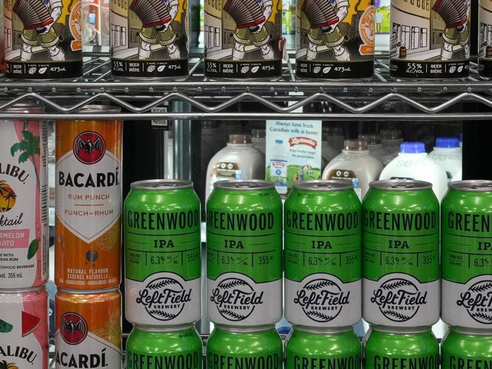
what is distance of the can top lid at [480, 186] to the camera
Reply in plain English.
I'd estimate 40.9 inches.
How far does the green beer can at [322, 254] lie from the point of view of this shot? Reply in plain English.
Looks like 39.8 inches.
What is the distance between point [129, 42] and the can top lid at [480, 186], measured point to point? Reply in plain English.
12.5 inches or so.
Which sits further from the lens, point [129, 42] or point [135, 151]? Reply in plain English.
Point [135, 151] is more distant.
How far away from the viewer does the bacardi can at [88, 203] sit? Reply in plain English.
The camera is 41.1 inches from the bacardi can at [88, 203].
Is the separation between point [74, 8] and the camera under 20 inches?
No.
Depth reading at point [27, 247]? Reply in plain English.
That's 41.4 inches.
